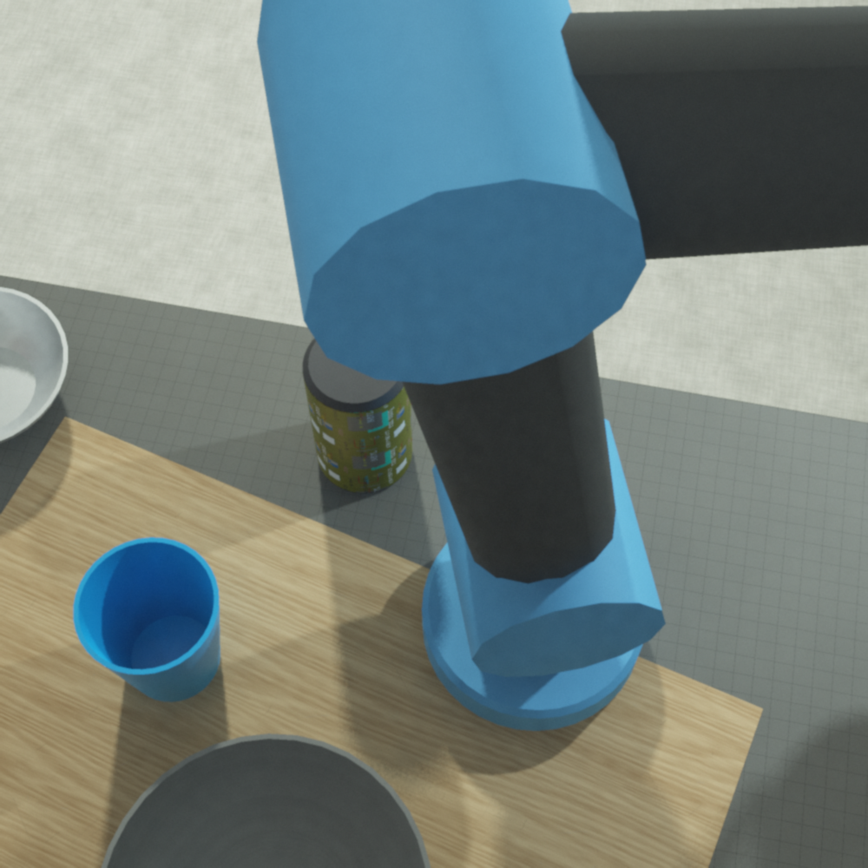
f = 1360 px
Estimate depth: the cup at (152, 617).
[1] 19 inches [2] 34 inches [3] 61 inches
2
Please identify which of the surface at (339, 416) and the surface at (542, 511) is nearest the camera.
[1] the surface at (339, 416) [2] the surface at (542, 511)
2
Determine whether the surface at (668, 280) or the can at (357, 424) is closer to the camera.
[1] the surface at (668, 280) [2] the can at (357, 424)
2
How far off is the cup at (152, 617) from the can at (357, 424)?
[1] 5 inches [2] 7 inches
2
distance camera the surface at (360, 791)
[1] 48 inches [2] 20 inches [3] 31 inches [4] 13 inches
3
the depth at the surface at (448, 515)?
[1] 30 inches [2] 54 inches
1
